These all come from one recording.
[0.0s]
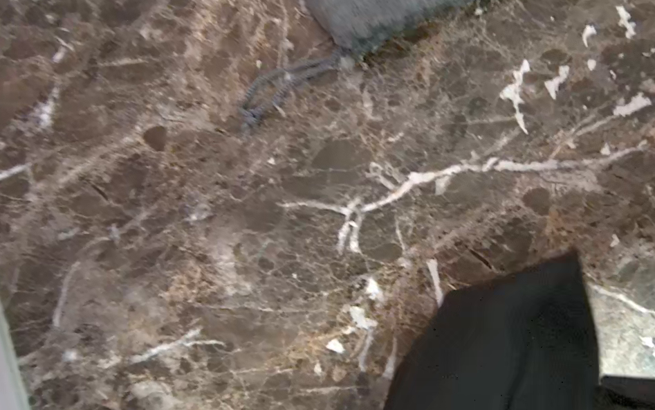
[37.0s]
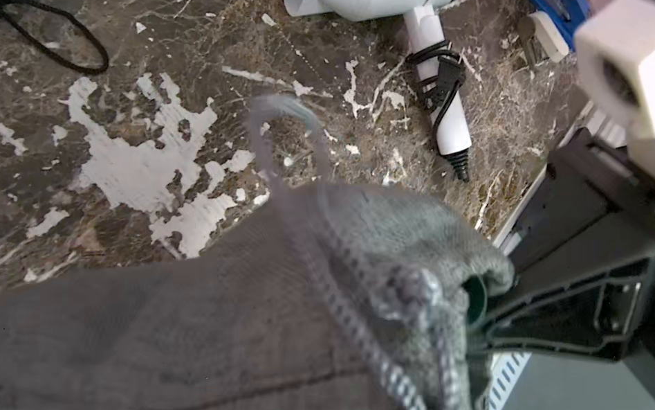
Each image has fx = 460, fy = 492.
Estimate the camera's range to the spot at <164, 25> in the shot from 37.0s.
The spot at <164, 25> in the shot from 37.0s sits about 14.6 inches away.
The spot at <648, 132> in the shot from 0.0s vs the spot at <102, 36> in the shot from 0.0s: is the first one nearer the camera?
Yes.
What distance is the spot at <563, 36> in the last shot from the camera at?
It's 22.3 inches away.
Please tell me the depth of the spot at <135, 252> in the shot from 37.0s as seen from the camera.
Estimated at 13.7 inches.
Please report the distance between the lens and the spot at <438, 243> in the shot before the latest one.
I'd estimate 11.0 inches.
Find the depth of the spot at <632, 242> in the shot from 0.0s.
Approximately 9.8 inches.
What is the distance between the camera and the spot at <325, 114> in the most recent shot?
It's roughly 16.6 inches from the lens.
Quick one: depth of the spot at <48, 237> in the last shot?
13.0 inches or so.
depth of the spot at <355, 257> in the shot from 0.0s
I'd say 11.5 inches.
